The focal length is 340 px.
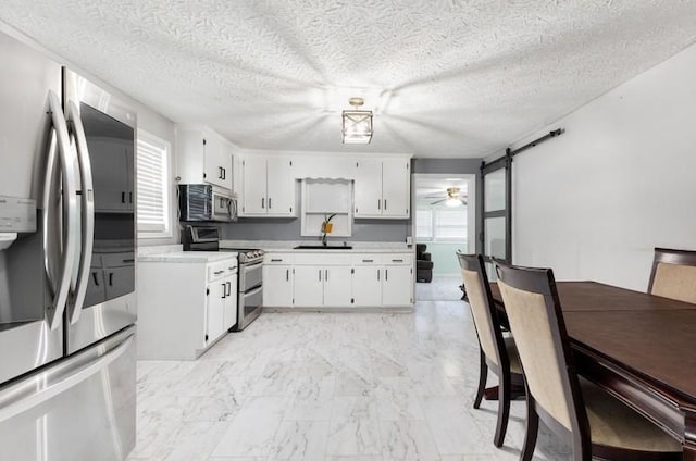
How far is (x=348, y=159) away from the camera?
4.97m

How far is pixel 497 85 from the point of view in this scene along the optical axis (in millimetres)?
2686

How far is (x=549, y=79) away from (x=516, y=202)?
2033mm

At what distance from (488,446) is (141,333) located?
2.86 metres

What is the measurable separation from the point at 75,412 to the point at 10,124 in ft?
3.12

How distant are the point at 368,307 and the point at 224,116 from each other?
2969mm

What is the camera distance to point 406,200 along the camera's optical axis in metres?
4.97

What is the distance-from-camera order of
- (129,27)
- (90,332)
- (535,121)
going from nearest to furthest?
(90,332) → (129,27) → (535,121)

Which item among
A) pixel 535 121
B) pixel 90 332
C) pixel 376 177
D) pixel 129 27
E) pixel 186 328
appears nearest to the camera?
pixel 90 332

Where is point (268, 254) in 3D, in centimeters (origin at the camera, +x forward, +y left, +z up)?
(463, 109, -33)

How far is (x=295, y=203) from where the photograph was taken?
501 centimetres

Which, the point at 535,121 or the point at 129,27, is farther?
the point at 535,121

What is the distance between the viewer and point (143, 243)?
322cm

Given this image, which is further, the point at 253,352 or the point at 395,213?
the point at 395,213

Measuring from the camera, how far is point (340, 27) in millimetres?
1929

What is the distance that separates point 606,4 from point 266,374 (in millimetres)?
3145

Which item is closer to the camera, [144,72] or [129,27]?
[129,27]

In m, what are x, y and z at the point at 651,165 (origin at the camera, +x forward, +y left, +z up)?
(2.43, -2.17, 0.46)

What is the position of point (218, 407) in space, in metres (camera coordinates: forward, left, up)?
(2.19, 0.84, -1.14)

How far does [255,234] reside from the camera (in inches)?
204

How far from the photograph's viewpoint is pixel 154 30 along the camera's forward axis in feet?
6.55

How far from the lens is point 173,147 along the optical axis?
377cm

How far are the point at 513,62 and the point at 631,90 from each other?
105 cm
